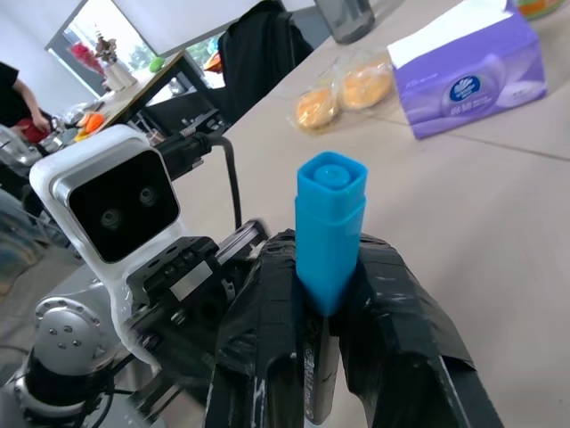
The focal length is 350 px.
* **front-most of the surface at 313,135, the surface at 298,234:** the surface at 298,234
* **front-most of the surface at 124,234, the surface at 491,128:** the surface at 124,234
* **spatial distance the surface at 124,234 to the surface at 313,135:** 366 millimetres
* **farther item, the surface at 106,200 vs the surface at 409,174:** the surface at 409,174
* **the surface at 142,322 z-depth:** 156 millimetres
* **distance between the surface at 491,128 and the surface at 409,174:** 81 millimetres
